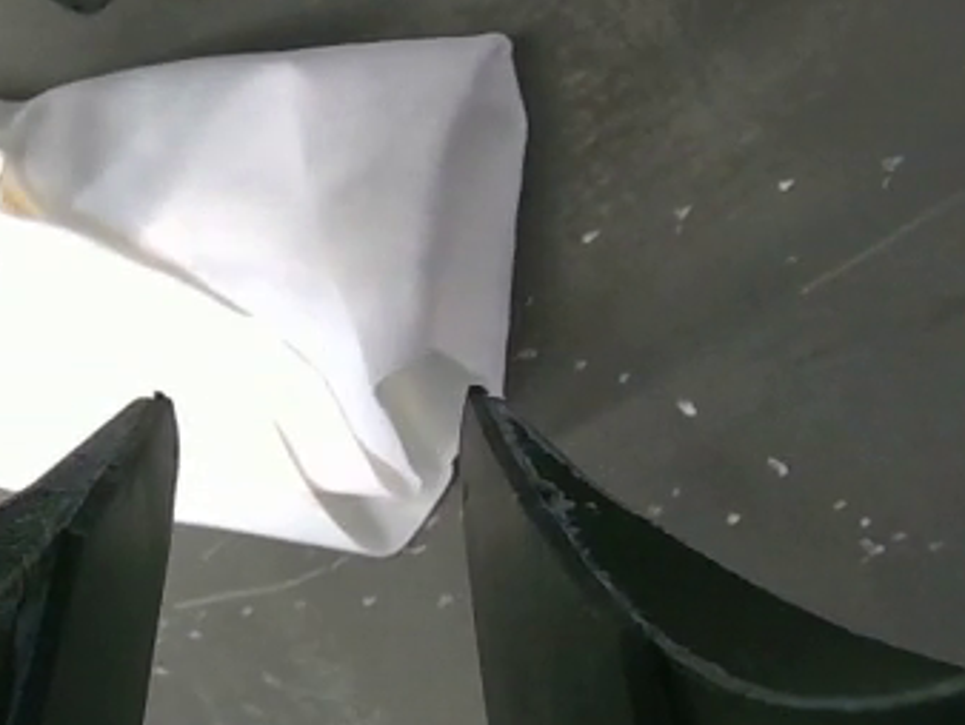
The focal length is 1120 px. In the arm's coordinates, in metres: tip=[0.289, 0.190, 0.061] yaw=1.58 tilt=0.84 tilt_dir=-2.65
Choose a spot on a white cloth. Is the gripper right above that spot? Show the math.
White cloth: at (252, 238)
Spot straight below the gripper: (404, 373)
Offset right in the picture ≈ -0.027 m
Offset up in the picture ≈ 0.020 m
Picture right, in the arm's axes = (cos(yaw), sin(yaw)) = (cos(1.58), sin(1.58)) = (-0.009, 1.000)
Picture up, in the arm's axes = (-sin(yaw), cos(yaw)) = (-1.000, -0.009)
Move = offset right × picture right + offset up × picture up = -0.027 × (-0.009, 1.000) + 0.020 × (-1.000, -0.009) = (-0.020, -0.027) m
New position = tip + move = (0.289, 0.190) + (-0.020, -0.027) = (0.269, 0.163) m
Length of the move = √((-0.020)² + (-0.027)²) = 0.034 m
Lined up (within 0.02 m)? 0.034 ≥ 0.02, so no
